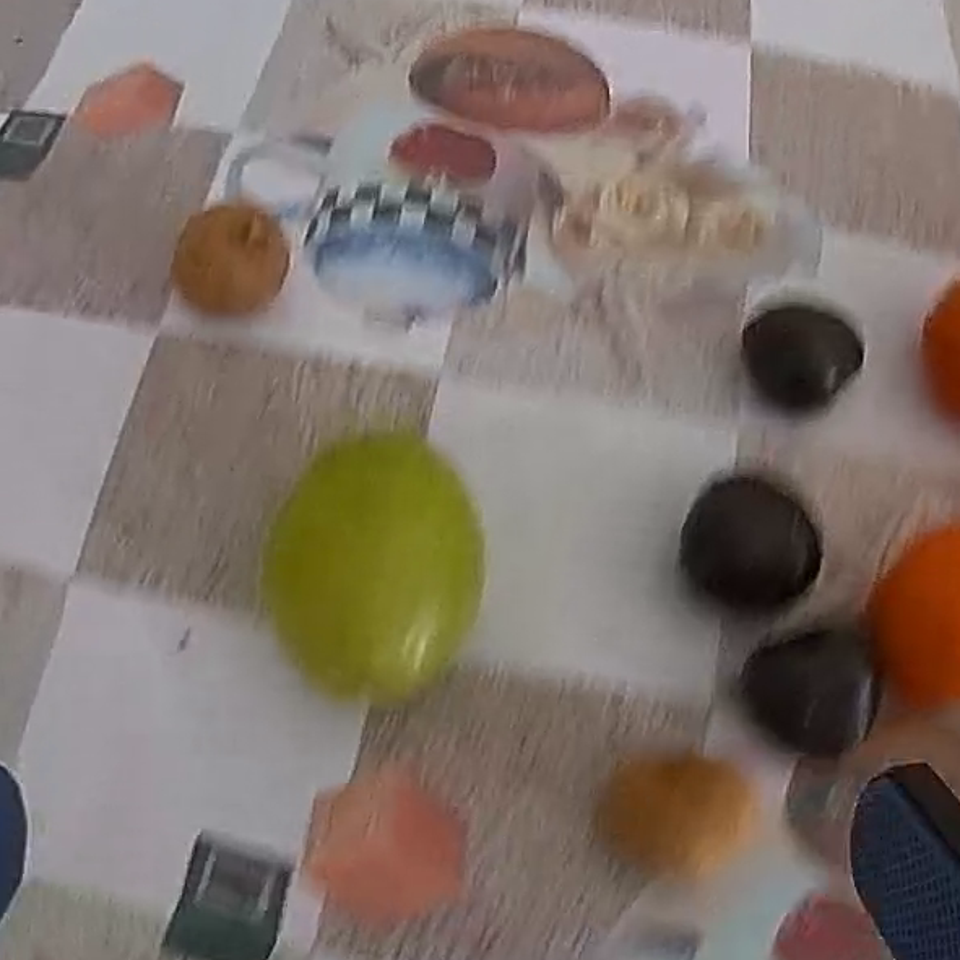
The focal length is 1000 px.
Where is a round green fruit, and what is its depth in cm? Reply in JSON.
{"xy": [376, 562], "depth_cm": 16.5}
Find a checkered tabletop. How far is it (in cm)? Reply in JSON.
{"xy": [577, 10], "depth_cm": 26.4}
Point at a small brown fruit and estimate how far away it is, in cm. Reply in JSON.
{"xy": [678, 809], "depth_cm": 16.2}
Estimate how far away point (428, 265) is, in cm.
23.1
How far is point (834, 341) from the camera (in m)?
0.20
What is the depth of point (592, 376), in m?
0.22
